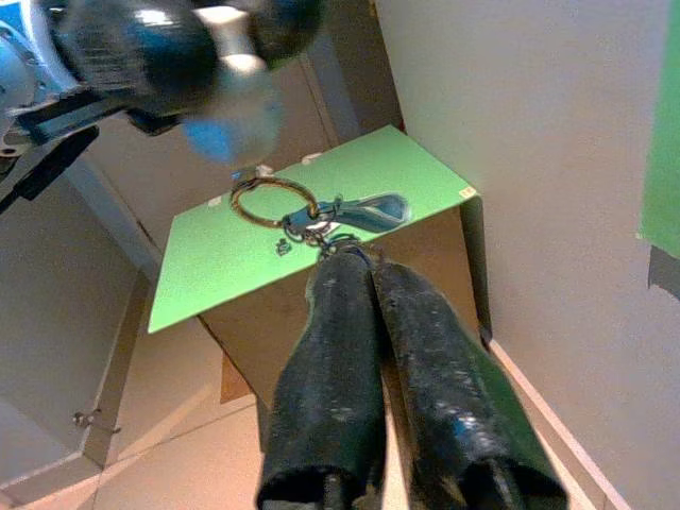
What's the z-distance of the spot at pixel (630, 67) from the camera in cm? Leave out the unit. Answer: 32.8
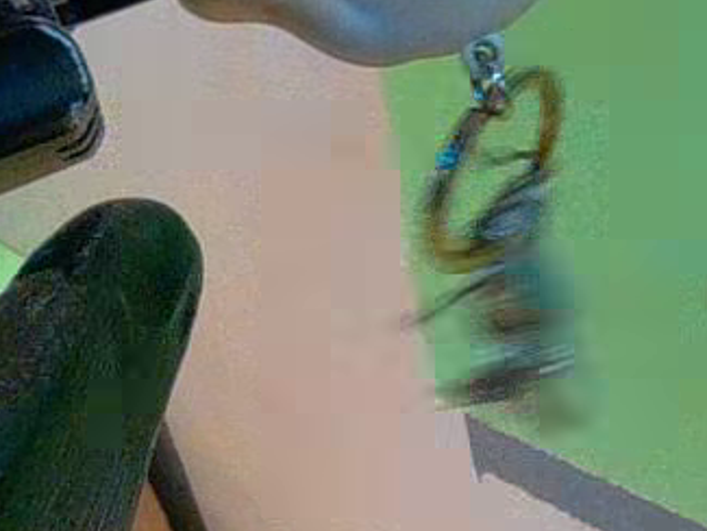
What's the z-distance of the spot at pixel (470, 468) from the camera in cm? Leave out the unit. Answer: 43.4
